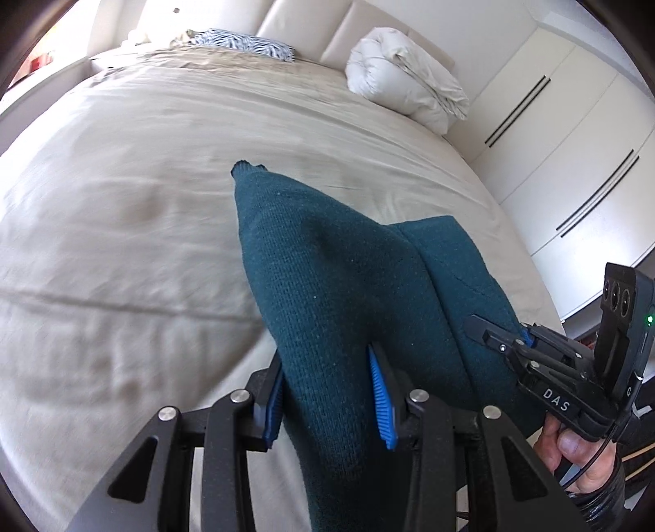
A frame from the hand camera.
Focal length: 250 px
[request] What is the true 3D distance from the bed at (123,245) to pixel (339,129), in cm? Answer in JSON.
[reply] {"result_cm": 52.8}
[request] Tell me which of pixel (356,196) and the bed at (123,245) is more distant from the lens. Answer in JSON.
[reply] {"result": "pixel (356,196)"}
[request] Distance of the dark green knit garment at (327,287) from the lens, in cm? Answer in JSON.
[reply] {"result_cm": 11.9}
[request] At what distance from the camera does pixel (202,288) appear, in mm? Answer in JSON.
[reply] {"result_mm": 185}
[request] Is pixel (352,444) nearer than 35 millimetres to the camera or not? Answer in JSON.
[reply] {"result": false}
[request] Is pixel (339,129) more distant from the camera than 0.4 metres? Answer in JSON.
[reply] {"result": true}
